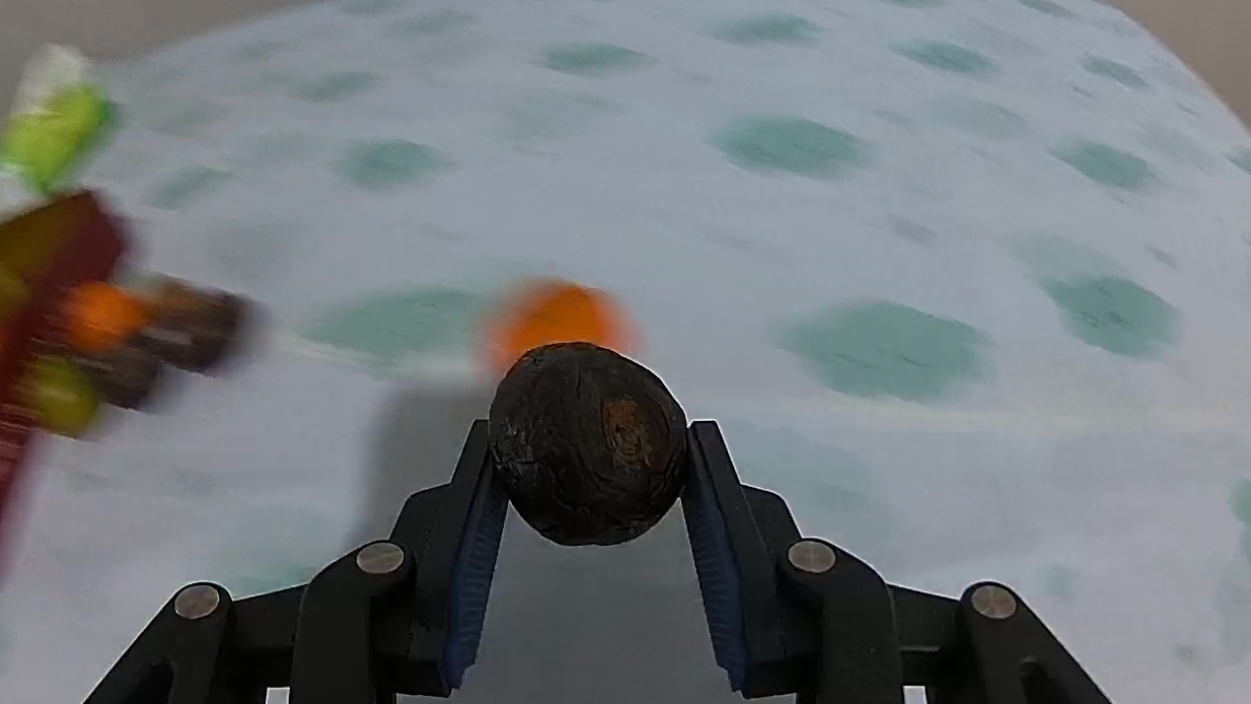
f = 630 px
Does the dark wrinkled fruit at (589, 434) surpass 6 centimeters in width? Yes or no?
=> no
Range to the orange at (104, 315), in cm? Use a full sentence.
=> In this image, the depth of the orange at (104, 315) is roughly 21.9 centimeters.
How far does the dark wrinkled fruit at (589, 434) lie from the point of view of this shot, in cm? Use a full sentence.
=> From where the picture was taken, the dark wrinkled fruit at (589, 434) is about 10.3 centimeters away.
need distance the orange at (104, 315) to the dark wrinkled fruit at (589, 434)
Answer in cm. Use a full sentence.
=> The dark wrinkled fruit at (589, 434) lies at a distance from the orange at (104, 315) of about 24.9 centimeters.
